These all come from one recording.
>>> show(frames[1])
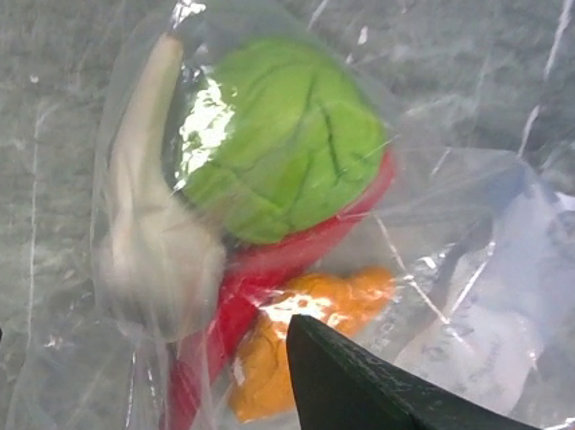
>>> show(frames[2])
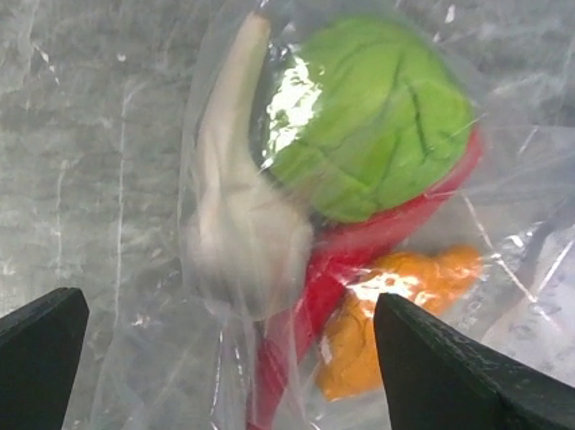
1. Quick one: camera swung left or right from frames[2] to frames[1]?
Right.
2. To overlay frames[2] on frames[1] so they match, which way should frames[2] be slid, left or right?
Left.
